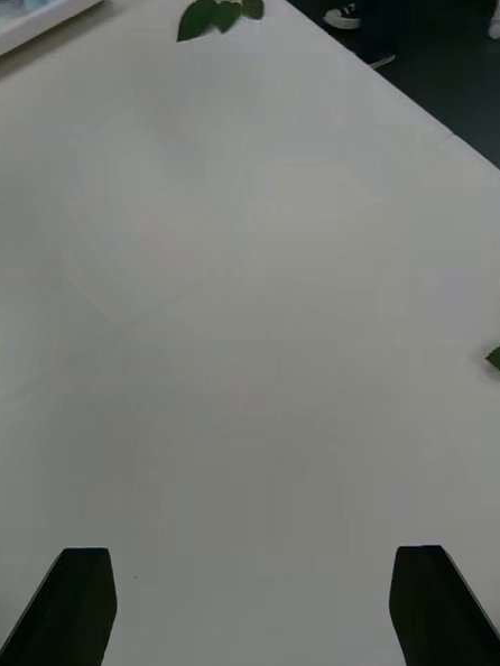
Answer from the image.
the point at (301, 634) depth value (cm): 30.2
the point at (73, 135) depth value (cm): 54.6
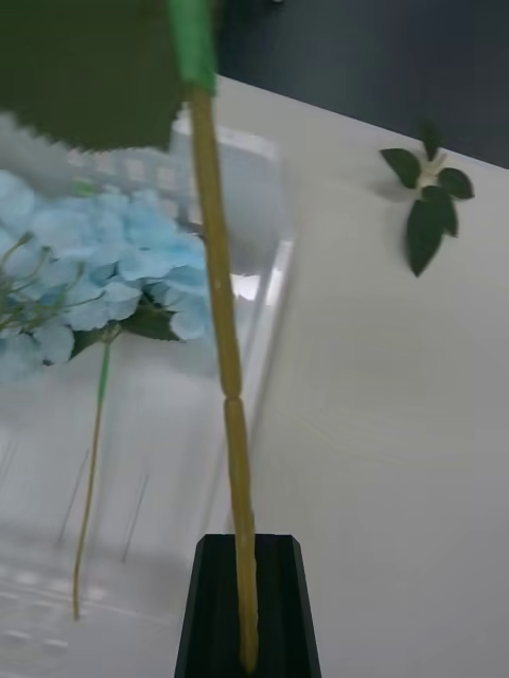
the point at (49, 498) depth value (cm): 32.1
the point at (31, 150) depth value (cm): 32.5
